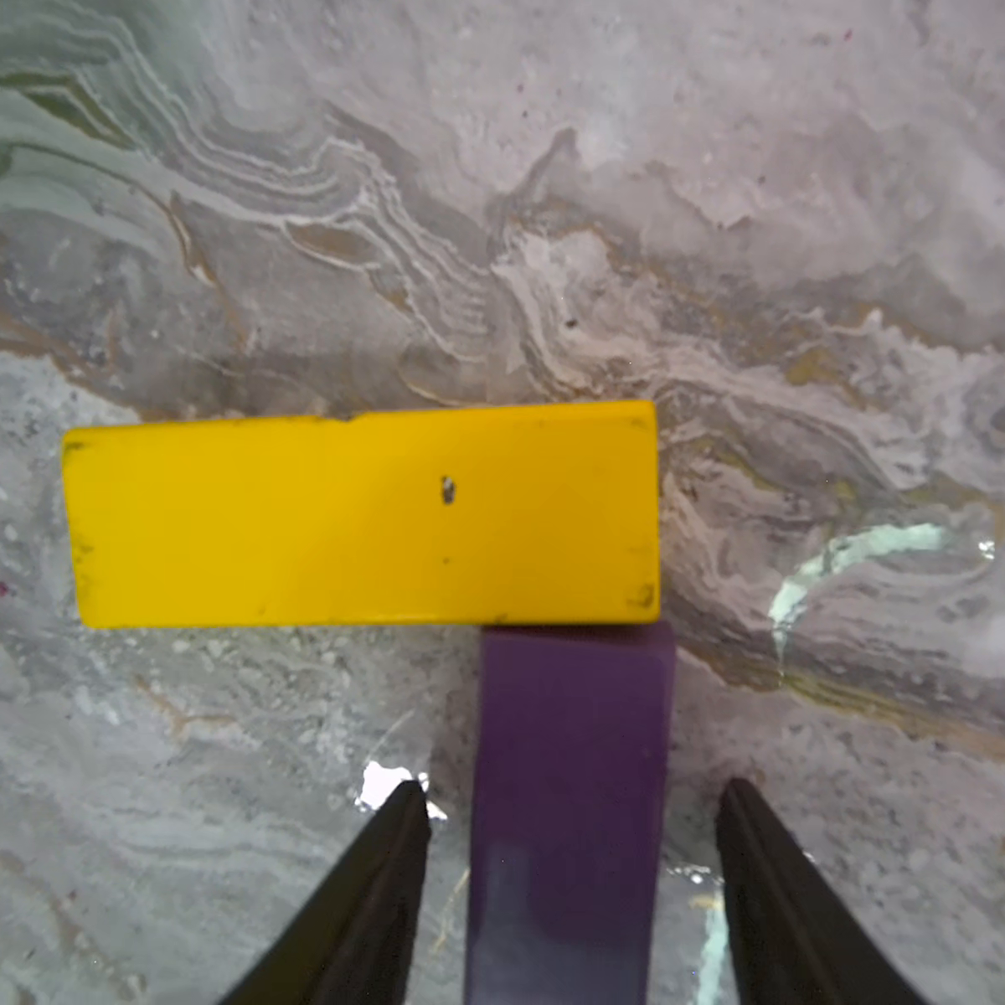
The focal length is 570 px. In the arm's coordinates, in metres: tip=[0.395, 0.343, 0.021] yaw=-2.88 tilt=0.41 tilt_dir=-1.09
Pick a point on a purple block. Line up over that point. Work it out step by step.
Purple block: at (574, 685)
Where the gripper would land: (570, 814)
Offset right in the picture ≈ 0.002 m
Offset up in the picture ≈ 0.025 m
Picture right, in the arm's axes = (cos(yaw), sin(yaw)) = (cos(-2.88), sin(-2.88)) = (-0.966, -0.259)
Picture up, in the arm's axes = (-sin(yaw), cos(yaw)) = (0.259, -0.966)
Move = offset right × picture right + offset up × picture up = 0.002 × (-0.966, -0.259) + 0.025 × (0.259, -0.966) = (0.005, -0.025) m
New position = tip + move = (0.395, 0.343) + (0.005, -0.025) = (0.400, 0.318) m
Distance to move = √(0.005² + (-0.025)²) = 0.025 m
Lined up before the move (within 0.02 m)? 0.025 ≥ 0.02, so no
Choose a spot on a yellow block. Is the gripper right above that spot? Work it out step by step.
Yellow block: at (462, 514)
Where the gripper would land: (570, 814)
Offset right in the picture ≈ -0.014 m
Offset up in the picture ≈ 0.048 m
Picture right, in the arm's axes = (cos(yaw), sin(yaw)) = (cos(-2.88), sin(-2.88)) = (-0.966, -0.259)
Picture up, in the arm's axes = (-sin(yaw), cos(yaw)) = (0.259, -0.966)
Move = offset right × picture right + offset up × picture up = -0.014 × (-0.966, -0.259) + 0.048 × (0.259, -0.966) = (0.026, -0.043) m
New position = tip + move = (0.395, 0.343) + (0.026, -0.043) = (0.421, 0.300) m
Distance to move = √(0.026² + (-0.043)²) = 0.050 m
Lined up (within 0.02 m)? 0.050 ≥ 0.02, so no
